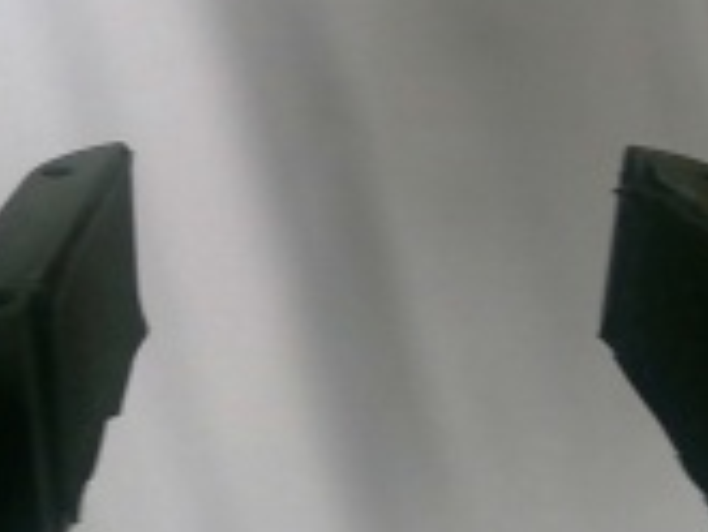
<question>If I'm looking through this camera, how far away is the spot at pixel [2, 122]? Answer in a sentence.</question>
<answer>It's about 0.203 m away.</answer>
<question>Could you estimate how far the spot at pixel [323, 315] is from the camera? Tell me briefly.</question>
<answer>Around 0.227 m.</answer>
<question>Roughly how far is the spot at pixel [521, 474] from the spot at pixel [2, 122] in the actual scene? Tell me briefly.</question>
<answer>Around 0.154 m, point to point.</answer>
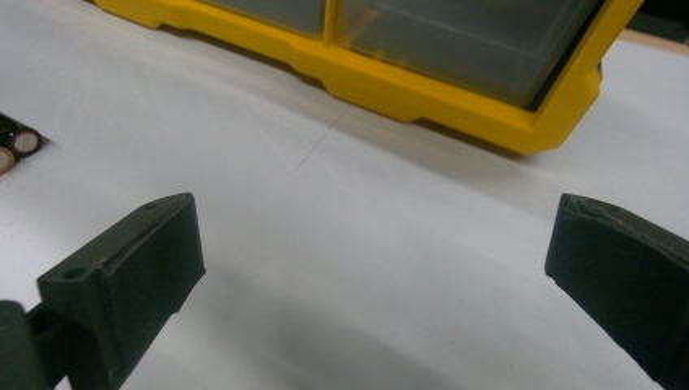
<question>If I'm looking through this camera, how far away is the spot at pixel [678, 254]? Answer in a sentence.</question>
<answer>It's about 0.062 m away.</answer>
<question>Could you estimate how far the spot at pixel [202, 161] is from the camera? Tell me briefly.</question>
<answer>Around 0.172 m.</answer>
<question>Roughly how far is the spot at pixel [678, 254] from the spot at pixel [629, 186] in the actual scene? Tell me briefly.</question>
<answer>Around 0.159 m, point to point.</answer>
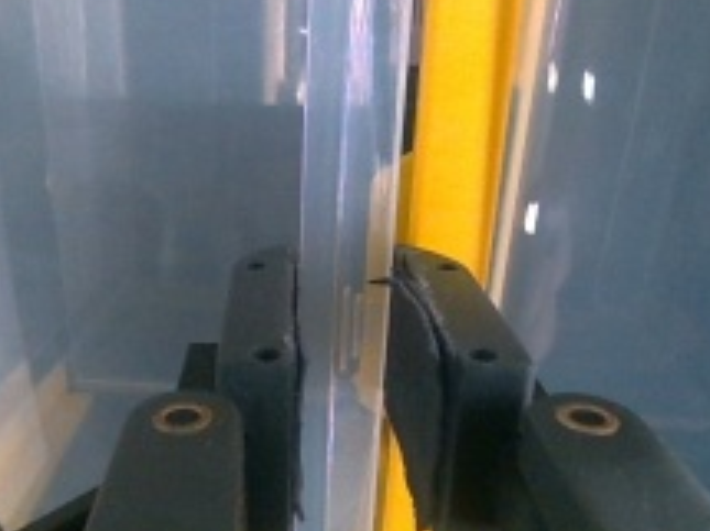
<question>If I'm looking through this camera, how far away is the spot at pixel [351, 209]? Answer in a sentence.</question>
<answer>It's about 0.085 m away.</answer>
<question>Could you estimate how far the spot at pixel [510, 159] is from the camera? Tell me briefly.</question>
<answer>Around 0.102 m.</answer>
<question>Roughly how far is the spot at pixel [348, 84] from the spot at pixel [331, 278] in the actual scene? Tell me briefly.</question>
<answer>Around 0.023 m, point to point.</answer>
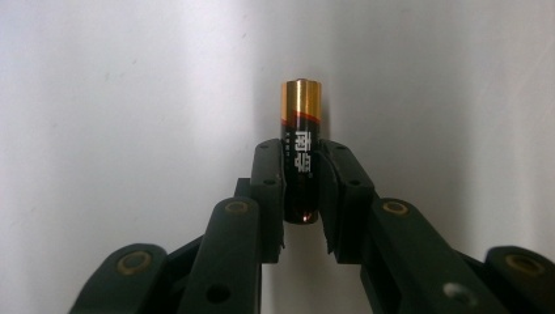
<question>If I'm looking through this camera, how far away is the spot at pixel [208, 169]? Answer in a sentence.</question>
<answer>It's about 0.123 m away.</answer>
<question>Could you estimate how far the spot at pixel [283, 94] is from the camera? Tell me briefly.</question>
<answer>Around 0.085 m.</answer>
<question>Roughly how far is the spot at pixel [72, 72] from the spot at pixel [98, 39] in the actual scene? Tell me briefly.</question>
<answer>Around 0.017 m, point to point.</answer>
